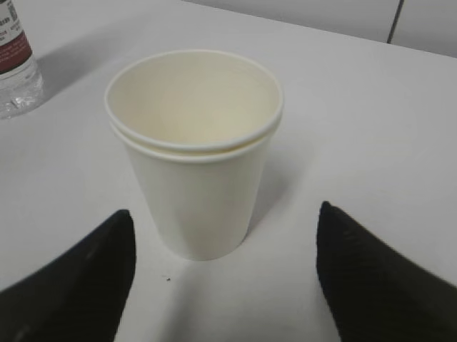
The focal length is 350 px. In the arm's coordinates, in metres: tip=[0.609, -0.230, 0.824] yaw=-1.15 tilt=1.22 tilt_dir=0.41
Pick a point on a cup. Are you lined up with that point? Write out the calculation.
Cup: pixel (196, 149)
Going straight down, the gripper lands at: (219, 309)
Error right in the picture ~ -0.011 m
Error up in the picture ~ 0.020 m
Picture right, in the arm's axes = (cos(yaw), sin(yaw)) = (cos(-1.15), sin(-1.15)) = (0.408, -0.913)
Picture up, in the arm's axes = (-sin(yaw), cos(yaw)) = (0.913, 0.408)
Move = error right * picture right + error up * picture up = -0.011 * (0.408, -0.913) + 0.020 * (0.913, 0.408) = (0.014, 0.018) m
New position = tip + move = (0.609, -0.230) + (0.014, 0.018) = (0.623, -0.212) m
Length of the move = sqrt(0.014**2 + 0.018**2) = 0.023 m
Lined up (within 0.02 m)? 0.023 >= 0.02, so no
